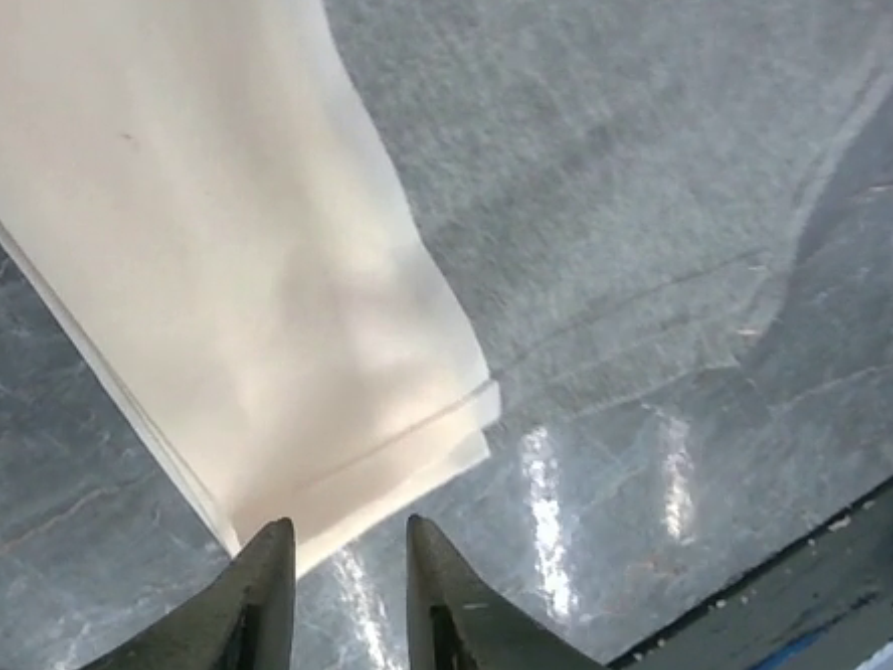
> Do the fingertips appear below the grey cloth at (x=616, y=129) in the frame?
yes
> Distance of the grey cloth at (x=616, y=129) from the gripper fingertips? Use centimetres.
roughly 12.9 cm
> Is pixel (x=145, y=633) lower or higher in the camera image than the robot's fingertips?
lower
